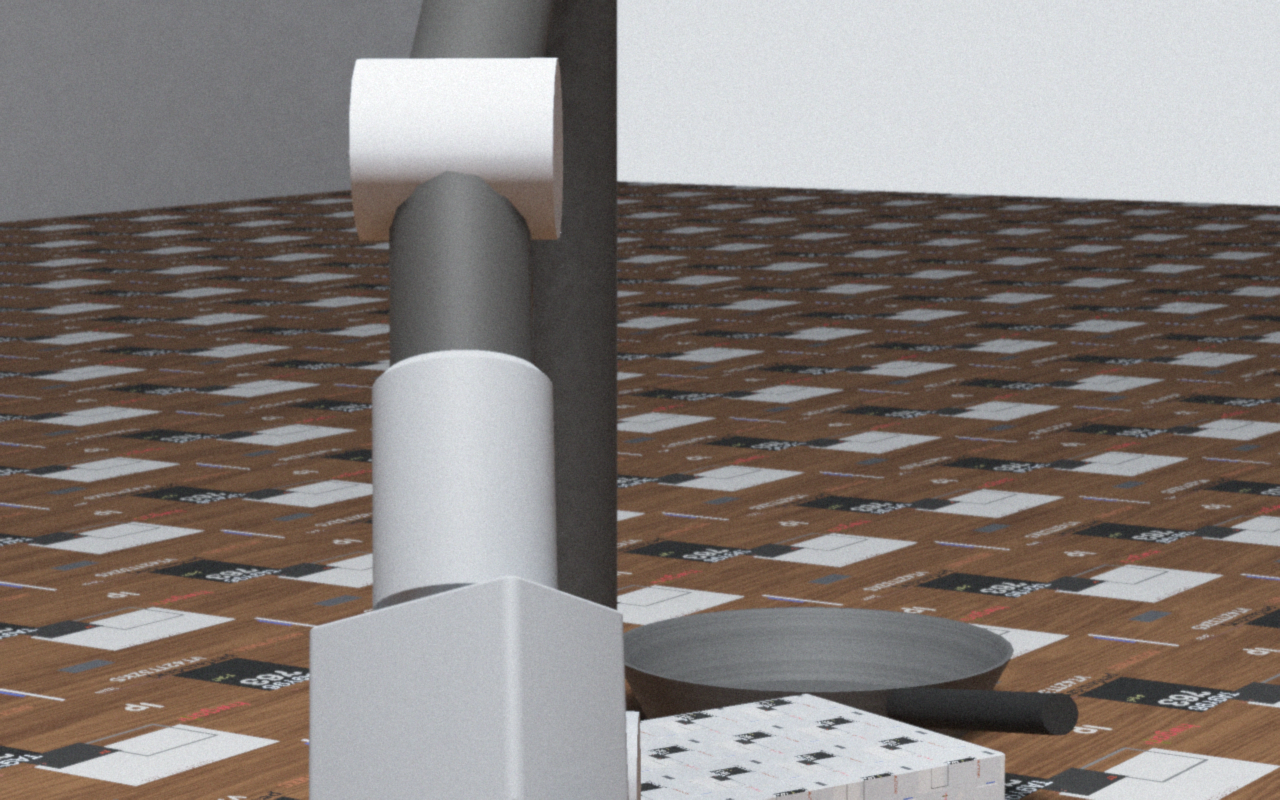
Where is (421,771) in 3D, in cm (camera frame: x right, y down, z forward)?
(-5.6, 9.5, 81.1)

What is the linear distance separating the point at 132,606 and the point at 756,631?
1.654ft

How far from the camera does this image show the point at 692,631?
1.969 m

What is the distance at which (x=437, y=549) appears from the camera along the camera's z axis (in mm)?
830

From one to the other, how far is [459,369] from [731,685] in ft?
3.732

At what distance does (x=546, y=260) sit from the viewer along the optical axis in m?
1.184

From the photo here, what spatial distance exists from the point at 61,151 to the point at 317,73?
0.767 meters

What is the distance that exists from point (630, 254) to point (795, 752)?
11.598ft

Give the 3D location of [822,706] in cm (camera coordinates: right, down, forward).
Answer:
(9.6, 16.2, 166.5)

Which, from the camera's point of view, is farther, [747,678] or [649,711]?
[747,678]

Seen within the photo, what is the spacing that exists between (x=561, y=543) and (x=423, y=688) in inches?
14.21

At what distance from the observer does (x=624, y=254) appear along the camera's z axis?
199.90 inches

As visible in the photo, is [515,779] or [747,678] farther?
[747,678]

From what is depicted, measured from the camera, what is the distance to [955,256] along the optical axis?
5005 millimetres

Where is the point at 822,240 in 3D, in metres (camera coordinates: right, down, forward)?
(0.308, -0.269, 5.324)

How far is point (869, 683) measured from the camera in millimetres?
1968

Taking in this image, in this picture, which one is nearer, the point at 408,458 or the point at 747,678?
the point at 408,458

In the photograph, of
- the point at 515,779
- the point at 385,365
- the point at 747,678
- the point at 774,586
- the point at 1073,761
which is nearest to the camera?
the point at 515,779

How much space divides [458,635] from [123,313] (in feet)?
11.392

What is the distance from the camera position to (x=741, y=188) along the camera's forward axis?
6.647m

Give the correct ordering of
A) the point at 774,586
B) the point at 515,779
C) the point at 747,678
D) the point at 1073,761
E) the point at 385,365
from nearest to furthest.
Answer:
the point at 515,779 → the point at 1073,761 → the point at 747,678 → the point at 774,586 → the point at 385,365

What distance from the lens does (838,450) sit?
2.963 metres

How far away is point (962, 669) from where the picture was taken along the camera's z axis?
6.318 feet
